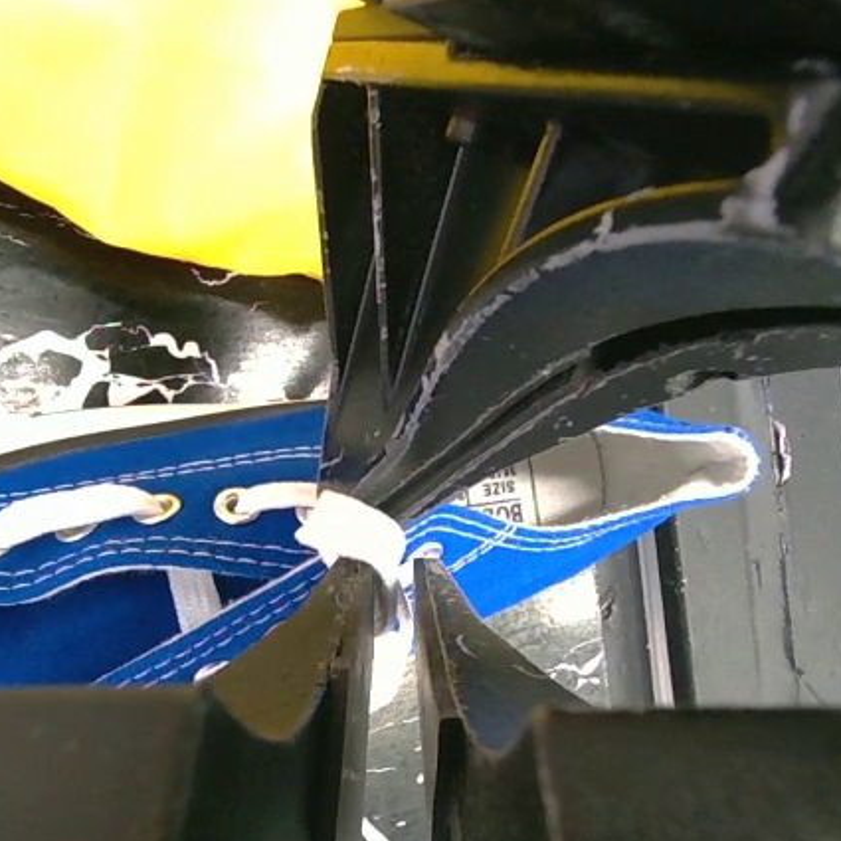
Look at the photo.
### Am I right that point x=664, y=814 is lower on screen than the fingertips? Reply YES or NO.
YES.

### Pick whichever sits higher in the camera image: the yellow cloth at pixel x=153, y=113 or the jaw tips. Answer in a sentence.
The yellow cloth at pixel x=153, y=113 is higher in the camera image.

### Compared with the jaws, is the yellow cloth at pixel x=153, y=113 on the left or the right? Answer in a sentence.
That's left.

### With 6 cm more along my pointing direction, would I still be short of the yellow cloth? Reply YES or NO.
YES.

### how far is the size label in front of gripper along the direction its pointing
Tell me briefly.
Close to 6.8 cm.

